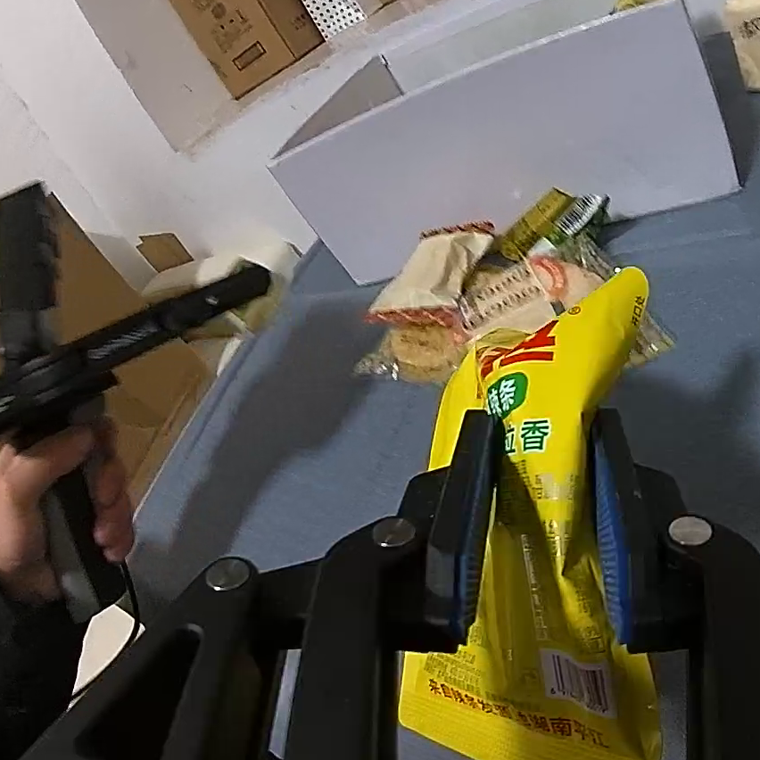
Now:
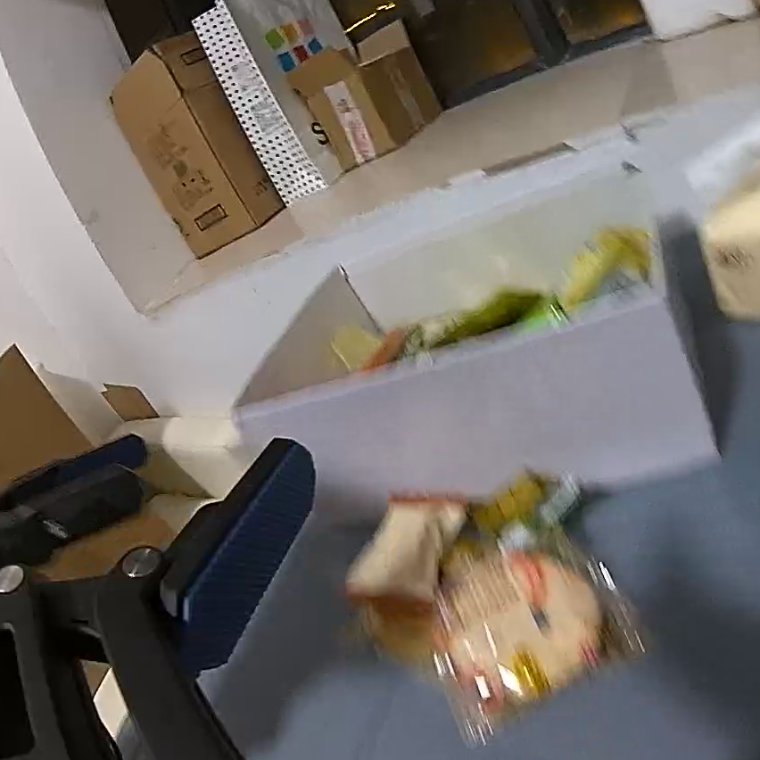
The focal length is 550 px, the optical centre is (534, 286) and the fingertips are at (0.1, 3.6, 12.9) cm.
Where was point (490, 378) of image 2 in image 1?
[514, 83]
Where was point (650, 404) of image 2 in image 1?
[672, 121]
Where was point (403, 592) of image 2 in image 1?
[426, 302]
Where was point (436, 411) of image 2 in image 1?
[464, 126]
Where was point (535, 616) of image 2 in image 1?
[555, 308]
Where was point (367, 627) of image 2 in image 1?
[387, 351]
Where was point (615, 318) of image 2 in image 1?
[634, 15]
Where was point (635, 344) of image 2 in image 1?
[654, 43]
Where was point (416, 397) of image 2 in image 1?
[445, 111]
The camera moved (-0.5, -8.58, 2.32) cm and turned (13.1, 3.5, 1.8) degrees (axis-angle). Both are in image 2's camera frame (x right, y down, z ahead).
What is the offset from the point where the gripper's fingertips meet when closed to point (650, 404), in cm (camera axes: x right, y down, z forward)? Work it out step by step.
In image 1: (672, 121)
Lens distortion: too large to triangulate
Depth by eye: about 26.7 cm
Right of the camera: about 5.8 cm
Down from the camera: about 5.9 cm
From the fingertips = (right, down, depth) - fingertips = (5.8, 5.9, 26.7) - (0.1, 3.6, 12.9) = (5.7, 2.3, 13.8) cm
Between the fingers? no
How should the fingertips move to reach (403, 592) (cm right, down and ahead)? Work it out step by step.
In image 1: (426, 302)
Lens distortion: too large to triangulate
Depth by eye: about 25.5 cm
Right of the camera: about -7.0 cm
Down from the camera: about 16.4 cm
From the fingertips = (right, down, depth) - fingertips = (-7.0, 16.4, 25.5) - (0.1, 3.6, 12.9) = (-7.1, 12.8, 12.6) cm
Between the fingers? no
